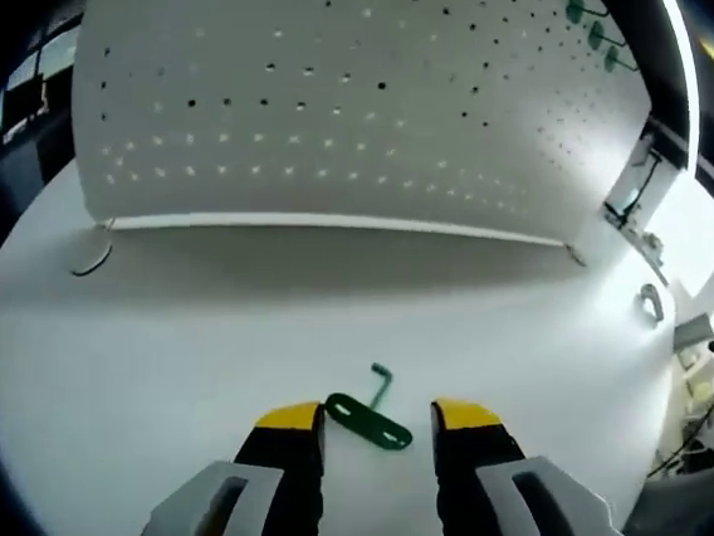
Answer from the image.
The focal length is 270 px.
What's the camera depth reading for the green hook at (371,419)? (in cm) 11.4
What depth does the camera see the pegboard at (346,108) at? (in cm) 16.6
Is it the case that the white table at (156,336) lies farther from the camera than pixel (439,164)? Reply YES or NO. NO.
